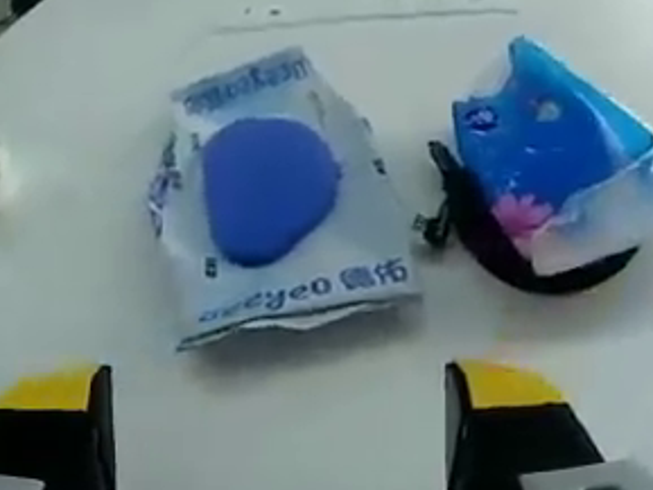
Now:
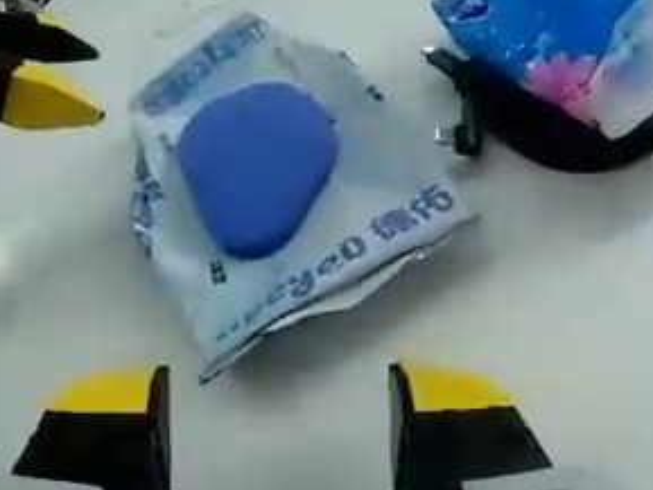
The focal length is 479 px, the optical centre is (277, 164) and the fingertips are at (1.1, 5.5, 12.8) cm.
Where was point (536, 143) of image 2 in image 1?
[490, 253]
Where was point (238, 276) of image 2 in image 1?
[226, 276]
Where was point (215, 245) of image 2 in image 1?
[214, 244]
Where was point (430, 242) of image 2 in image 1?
[379, 301]
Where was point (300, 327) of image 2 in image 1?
[265, 332]
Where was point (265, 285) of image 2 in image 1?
[246, 291]
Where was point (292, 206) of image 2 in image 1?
[284, 235]
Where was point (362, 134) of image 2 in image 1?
[357, 197]
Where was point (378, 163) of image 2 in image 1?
[361, 225]
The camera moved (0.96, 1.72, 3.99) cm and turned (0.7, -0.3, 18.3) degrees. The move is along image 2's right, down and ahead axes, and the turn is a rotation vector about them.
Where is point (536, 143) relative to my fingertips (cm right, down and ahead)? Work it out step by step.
In image 1: (490, 253)
Lens distortion: too large to triangulate
Depth ≈ 15.5 cm
Right of the camera ≈ 9.3 cm
Down from the camera ≈ -0.8 cm
From the fingertips = (right, down, depth) - fingertips = (9.3, -0.8, 15.5) - (1.1, 5.5, 12.8) = (8.2, -6.3, 2.7) cm
Would the fingertips close on that exact spot? no
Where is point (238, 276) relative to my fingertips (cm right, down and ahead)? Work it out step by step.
In image 1: (226, 276)
Lens distortion: small
Corrected for the turn = (226, 276) rotated by (-0.7, 0.3, -18.3) degrees = (267, 292)
Parallax in x = 267 - 238 = 29 px
Pixels from centre = 267 - 277 = -10 px
Depth = (focal length · move right - pixels from centre · move ahead) / parallax = (479 · 0.96 - (-10) · 3.99) / 29 = (459.84 - (-39.9)) / 29 = 499.74 / 29 = 17.2 cm
Right of the camera = (x - centre x) · depth / focal length = (238 - 277) · 17.2 / 479 = -1.4 cm
Down from the camera = (y - centre y) · depth / focal length = (276 - 164) · 17.2 / 479 = 4.0 cm
From the fingertips = (right, down, depth) - fingertips = (-1.4, 4.0, 17.2) - (1.1, 5.5, 12.8) = (-2.5, -1.5, 4.4) cm
Would the fingertips close on that exact spot? no
